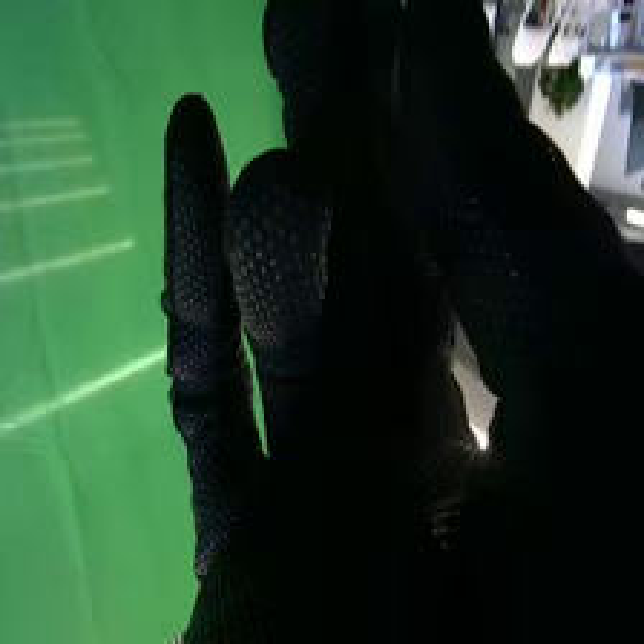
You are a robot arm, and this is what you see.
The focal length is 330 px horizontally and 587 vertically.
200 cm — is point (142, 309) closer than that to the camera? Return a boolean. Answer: True
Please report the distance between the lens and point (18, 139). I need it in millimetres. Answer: 594
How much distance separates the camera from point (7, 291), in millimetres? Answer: 619
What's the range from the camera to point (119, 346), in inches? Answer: 28.6
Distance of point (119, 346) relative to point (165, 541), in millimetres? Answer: 329
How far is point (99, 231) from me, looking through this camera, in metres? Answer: 0.674
